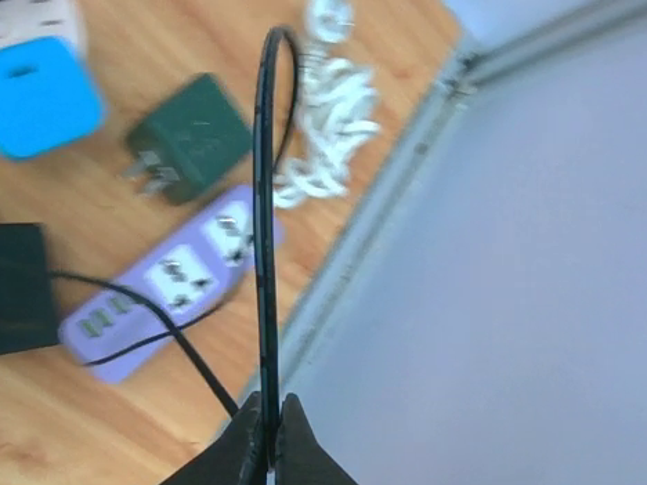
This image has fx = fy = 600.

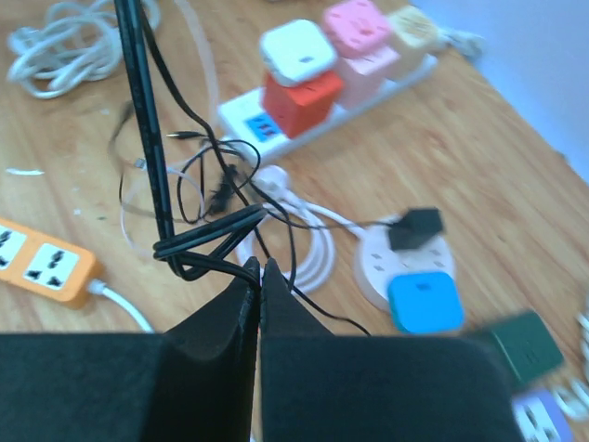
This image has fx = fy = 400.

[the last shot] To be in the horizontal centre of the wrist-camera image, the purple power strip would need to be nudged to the left.
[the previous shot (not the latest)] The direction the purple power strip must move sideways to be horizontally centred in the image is right.
